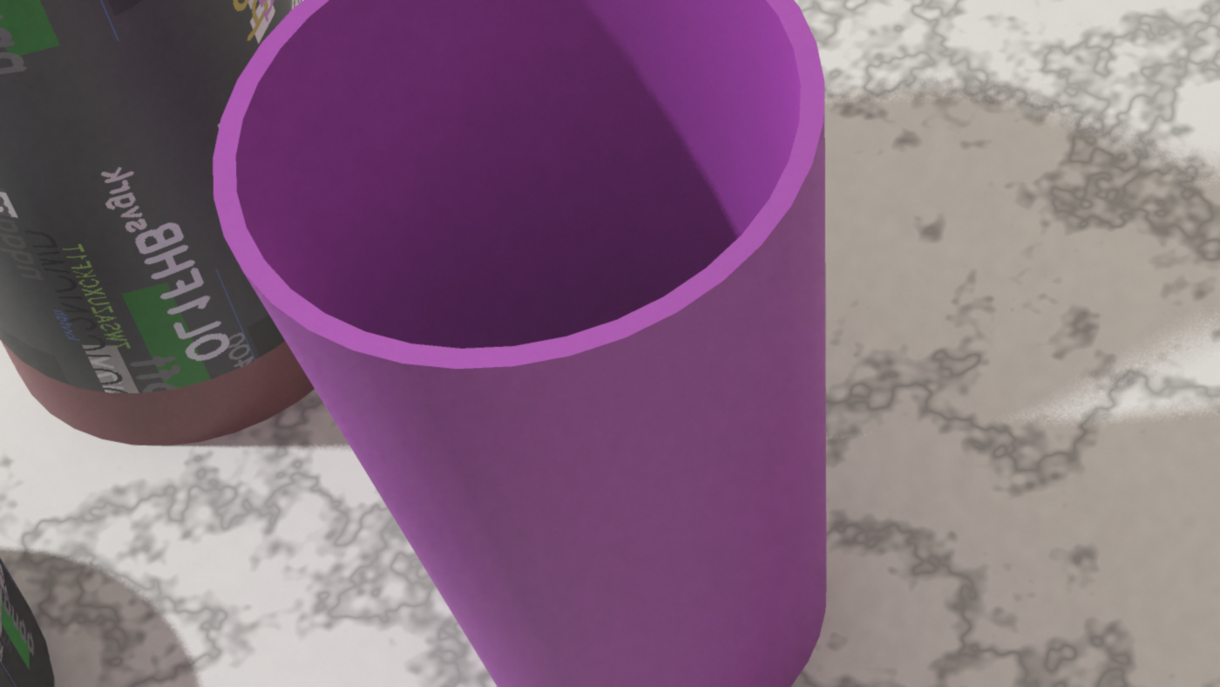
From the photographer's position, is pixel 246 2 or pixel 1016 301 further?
pixel 1016 301

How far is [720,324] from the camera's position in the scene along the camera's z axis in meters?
0.350

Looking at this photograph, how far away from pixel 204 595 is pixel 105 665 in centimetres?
1.9

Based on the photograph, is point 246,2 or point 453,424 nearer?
point 453,424

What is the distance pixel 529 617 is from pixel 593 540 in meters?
0.026

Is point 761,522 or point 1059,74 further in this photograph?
point 1059,74

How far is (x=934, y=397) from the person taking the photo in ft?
1.532

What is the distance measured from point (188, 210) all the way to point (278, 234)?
0.228ft

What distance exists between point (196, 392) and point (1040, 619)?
0.143 metres

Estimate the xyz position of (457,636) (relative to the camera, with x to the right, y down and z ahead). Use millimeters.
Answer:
(-24, 46, 454)

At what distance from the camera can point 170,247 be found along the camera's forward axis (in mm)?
450

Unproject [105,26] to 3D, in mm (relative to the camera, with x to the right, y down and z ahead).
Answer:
(-72, -45, 414)

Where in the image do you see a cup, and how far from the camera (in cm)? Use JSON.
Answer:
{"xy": [548, 226], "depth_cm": 42.6}

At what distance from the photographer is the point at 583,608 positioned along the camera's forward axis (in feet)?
1.291

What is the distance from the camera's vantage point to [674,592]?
39.4cm

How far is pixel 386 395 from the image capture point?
1.160ft

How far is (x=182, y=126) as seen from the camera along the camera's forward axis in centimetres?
43.4

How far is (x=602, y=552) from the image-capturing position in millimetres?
380
